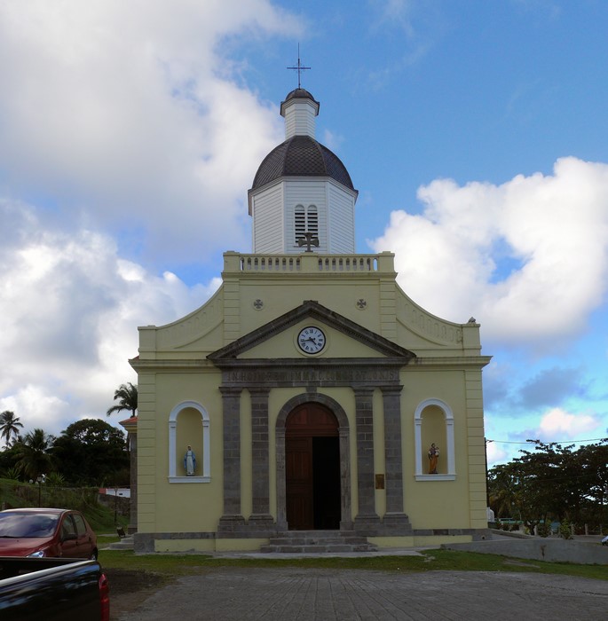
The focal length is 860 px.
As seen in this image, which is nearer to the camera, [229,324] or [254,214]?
[229,324]

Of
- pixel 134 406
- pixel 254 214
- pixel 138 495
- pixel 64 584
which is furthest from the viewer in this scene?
pixel 134 406

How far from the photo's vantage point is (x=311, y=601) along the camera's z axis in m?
14.0

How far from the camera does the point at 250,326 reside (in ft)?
90.7

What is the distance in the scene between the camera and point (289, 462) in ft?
89.0

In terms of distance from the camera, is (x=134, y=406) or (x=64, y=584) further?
(x=134, y=406)

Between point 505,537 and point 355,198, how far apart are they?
13559 millimetres

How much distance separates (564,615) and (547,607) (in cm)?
90

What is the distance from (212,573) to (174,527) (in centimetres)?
747

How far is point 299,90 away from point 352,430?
14.8 meters

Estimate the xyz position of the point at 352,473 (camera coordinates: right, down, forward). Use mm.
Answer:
(1515, 5056, 26641)

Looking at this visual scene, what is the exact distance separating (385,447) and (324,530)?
327 centimetres

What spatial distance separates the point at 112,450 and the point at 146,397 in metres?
48.7

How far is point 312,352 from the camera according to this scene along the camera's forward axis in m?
27.2

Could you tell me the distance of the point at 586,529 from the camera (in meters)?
55.7

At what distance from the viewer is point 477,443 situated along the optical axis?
2727 cm

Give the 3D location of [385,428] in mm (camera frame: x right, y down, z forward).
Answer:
(2557, 3711, 26875)

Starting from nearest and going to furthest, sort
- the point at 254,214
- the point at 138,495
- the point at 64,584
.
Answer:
the point at 64,584, the point at 138,495, the point at 254,214

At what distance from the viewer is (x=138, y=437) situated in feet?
87.3

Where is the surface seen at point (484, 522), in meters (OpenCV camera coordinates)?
(5.63, 6.64, 26.80)

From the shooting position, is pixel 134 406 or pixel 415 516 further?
pixel 134 406

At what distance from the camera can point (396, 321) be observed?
2795 centimetres

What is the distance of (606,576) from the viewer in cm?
2177
